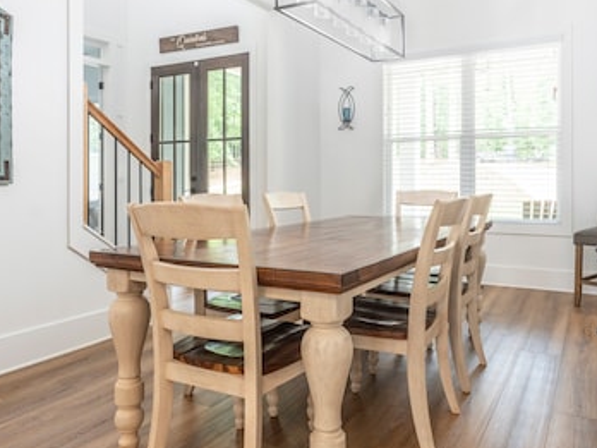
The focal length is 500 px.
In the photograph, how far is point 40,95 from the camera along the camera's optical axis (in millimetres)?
2821

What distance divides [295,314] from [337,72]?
3.58 m

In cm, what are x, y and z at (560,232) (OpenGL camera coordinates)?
(226, -6, -414)

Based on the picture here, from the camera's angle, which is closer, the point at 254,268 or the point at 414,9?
the point at 254,268

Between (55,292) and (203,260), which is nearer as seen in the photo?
(203,260)

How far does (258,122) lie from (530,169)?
258 centimetres

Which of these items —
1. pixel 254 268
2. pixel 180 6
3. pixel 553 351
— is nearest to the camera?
pixel 254 268

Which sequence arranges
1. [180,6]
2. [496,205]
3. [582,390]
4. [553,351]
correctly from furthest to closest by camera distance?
[180,6] > [496,205] > [553,351] > [582,390]

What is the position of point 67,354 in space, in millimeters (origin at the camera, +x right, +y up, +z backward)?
(-1267, -708, -2965)

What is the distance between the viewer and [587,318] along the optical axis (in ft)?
11.0

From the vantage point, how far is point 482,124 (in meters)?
4.48

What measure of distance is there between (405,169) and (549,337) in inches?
92.2

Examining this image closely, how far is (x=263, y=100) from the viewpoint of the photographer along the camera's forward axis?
4820 millimetres

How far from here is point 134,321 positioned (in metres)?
1.82

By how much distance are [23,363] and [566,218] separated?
4.02m

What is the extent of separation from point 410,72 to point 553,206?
1.85 meters

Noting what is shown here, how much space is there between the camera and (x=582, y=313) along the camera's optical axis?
3.48 metres

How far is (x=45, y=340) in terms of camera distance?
2.89 metres

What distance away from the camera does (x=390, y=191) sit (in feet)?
16.4

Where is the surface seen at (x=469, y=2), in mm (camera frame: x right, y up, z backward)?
(1602, 2073, -4393)

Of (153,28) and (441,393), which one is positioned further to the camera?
(153,28)

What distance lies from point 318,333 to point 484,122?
3.71 m

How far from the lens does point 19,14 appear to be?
8.81 ft
